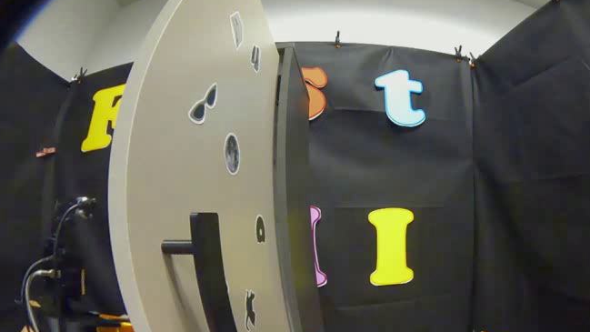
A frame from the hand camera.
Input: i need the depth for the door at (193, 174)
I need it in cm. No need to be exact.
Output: Around 21 centimetres.
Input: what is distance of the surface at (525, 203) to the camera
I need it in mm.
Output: Around 616 millimetres.
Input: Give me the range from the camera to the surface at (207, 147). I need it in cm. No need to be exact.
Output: Around 24 centimetres.
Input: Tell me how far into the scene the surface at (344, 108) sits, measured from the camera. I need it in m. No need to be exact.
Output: Around 0.98 metres.
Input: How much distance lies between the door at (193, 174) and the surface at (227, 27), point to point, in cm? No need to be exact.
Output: Around 16 centimetres.
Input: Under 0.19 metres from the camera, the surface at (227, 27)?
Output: Nope.
